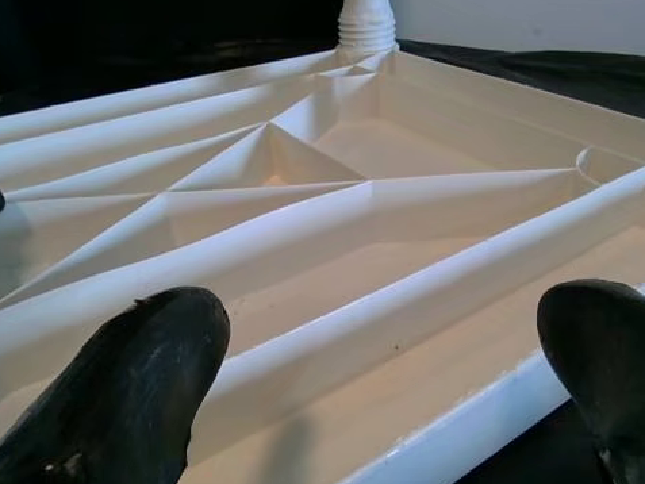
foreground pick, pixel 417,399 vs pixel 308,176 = pixel 417,399
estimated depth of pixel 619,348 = 3.0 inches
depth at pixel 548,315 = 3.9 inches
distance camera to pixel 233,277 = 8.3 inches
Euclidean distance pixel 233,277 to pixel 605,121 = 8.3 inches
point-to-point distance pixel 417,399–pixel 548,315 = 3.1 inches
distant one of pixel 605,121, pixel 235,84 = pixel 235,84
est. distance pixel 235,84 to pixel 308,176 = 6.0 inches
